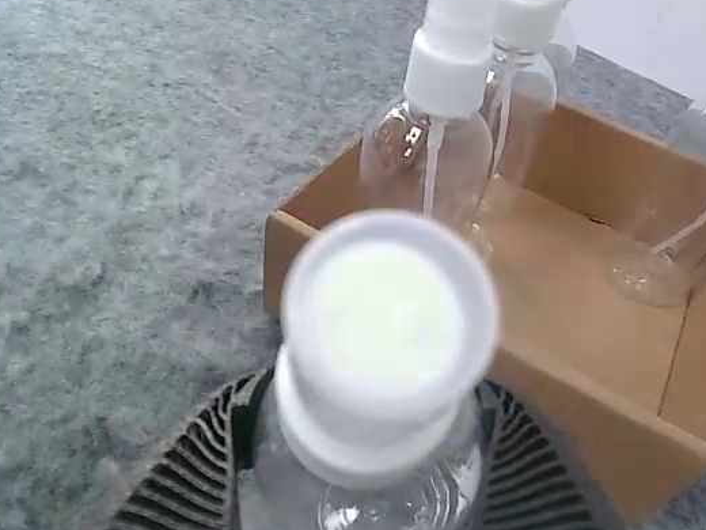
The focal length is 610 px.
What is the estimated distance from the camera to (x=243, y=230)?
27.3 centimetres

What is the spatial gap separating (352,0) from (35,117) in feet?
0.77

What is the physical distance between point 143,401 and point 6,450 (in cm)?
4.1

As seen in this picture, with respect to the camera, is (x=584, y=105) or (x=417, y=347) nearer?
(x=417, y=347)

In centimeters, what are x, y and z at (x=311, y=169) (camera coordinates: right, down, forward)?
(-2.1, -4.8, 30.7)

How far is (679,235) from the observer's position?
0.26 metres

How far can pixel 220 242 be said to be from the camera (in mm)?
266

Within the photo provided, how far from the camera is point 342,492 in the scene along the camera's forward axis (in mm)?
105

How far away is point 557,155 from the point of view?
0.30m

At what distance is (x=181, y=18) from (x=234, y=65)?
0.06 m

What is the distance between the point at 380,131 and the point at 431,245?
11.5 centimetres

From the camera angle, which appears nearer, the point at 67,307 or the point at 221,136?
the point at 67,307

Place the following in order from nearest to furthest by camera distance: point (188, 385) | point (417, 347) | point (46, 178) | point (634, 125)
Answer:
point (417, 347) < point (188, 385) < point (46, 178) < point (634, 125)

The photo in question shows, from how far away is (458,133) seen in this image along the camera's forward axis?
179 millimetres

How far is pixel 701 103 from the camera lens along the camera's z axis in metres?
0.23

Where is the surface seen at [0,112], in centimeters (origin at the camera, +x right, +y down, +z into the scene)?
(-16.8, -7.3, 30.4)

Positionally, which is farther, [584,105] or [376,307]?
[584,105]

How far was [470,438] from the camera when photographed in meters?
0.11

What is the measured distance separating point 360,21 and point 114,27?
0.15 metres

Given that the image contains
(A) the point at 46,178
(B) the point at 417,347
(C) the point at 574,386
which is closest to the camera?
(B) the point at 417,347

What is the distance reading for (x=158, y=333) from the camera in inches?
9.14

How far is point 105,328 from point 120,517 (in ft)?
0.52

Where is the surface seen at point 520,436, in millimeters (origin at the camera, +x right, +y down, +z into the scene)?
(28, 29, 103)
